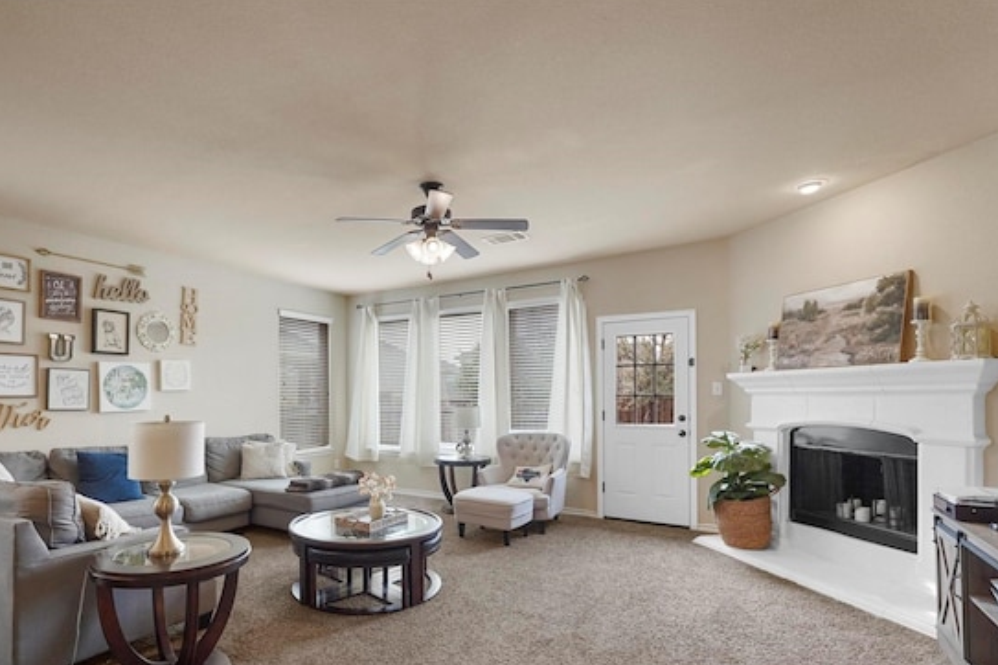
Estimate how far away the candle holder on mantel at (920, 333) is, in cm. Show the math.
Endpoints: (923, 297), (917, 361)
Physical size ~ 38.7 cm
Size in pixels = sqrt((923 - 917)**2 + (361 - 297)**2) = 64 px
Focal length ~ 550 px
Depth = focal length * physical size / size in pixels = 550 * 38.7 / 64 = 332.6 cm
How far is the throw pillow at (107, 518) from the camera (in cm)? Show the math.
Endpoints: (77, 494), (129, 534)
Physical size ~ 33.6 cm
Size in pixels = sqrt((129 - 77)**2 + (534 - 494)**2) = 66 px
Depth = focal length * physical size / size in pixels = 550 * 33.6 / 66 = 280.0 cm
